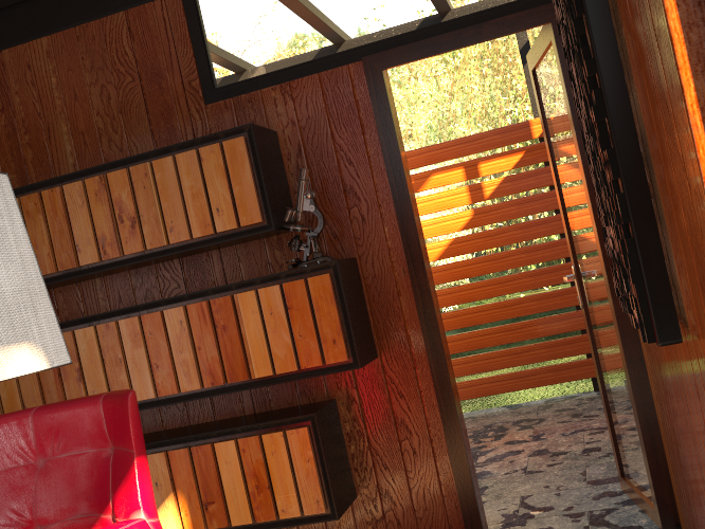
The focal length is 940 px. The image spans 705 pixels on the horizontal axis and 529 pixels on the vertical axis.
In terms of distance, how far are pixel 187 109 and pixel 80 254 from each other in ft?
2.35

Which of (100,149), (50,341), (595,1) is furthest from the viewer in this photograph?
(100,149)

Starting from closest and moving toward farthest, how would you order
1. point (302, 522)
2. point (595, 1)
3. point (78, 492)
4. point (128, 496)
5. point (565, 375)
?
point (595, 1)
point (128, 496)
point (78, 492)
point (302, 522)
point (565, 375)

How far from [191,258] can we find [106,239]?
1.27 ft

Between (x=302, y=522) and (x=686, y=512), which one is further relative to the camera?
(x=302, y=522)

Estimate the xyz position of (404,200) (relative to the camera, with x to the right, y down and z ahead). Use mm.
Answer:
(193, -237, 3512)

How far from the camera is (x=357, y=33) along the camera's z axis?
356 centimetres

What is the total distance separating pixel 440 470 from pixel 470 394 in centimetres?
326

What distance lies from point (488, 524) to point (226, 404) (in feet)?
4.00

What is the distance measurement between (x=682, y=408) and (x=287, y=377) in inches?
62.7

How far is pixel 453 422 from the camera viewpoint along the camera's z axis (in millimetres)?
3499

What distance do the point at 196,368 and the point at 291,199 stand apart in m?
0.75

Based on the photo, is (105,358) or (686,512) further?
(105,358)

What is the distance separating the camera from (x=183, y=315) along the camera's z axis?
339cm

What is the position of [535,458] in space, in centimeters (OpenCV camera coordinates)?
(96, 102, 496)

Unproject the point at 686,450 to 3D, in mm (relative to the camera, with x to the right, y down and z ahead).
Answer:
(776, 433, 2216)

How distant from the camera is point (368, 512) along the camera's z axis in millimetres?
3592

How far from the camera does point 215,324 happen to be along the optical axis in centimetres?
337

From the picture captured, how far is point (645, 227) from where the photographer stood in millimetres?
1551

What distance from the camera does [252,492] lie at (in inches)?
132

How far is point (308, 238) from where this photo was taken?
11.1 ft

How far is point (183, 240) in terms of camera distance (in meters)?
3.39
